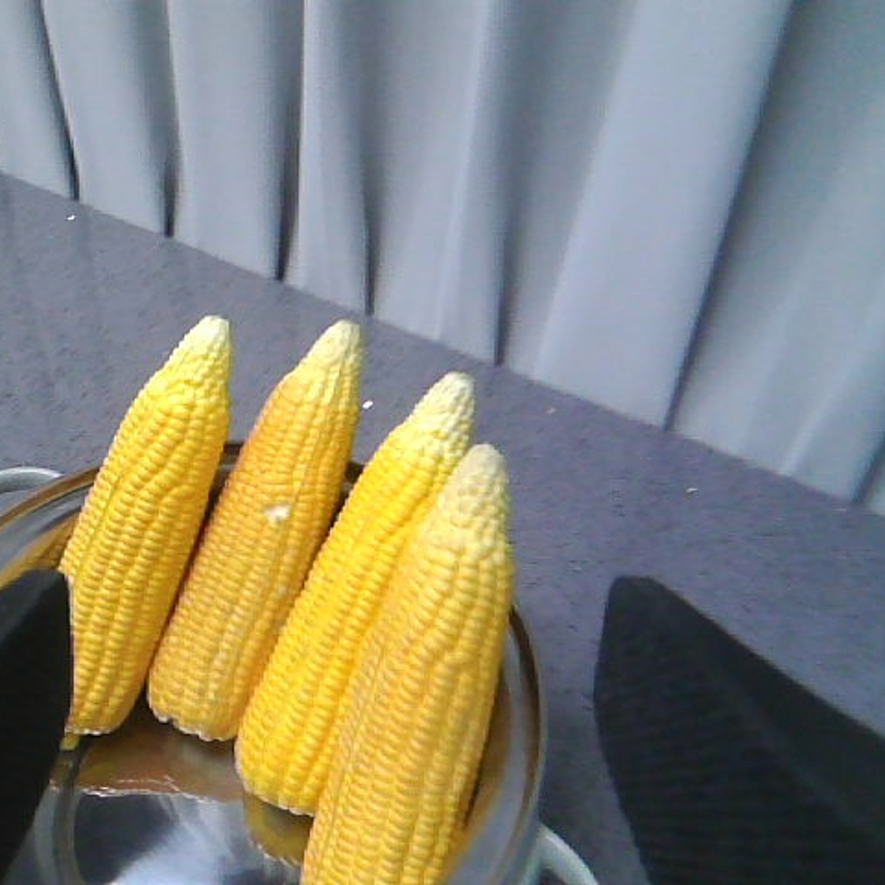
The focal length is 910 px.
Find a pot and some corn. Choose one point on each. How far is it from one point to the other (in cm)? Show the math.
Pot: pixel (146, 802), depth ≈ 37.3 cm
Corn: pixel (281, 496), depth ≈ 36.4 cm
Difference across the image ≈ 13.7 cm
Depth difference = 37.3 - 36.4 = 0.9 cm
Distance = √(difference across the image² + depth difference²) = √(13.7² + 0.9²) = 13.7 cm
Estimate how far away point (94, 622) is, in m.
0.363
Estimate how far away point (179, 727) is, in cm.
37.4
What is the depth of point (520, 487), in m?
0.595
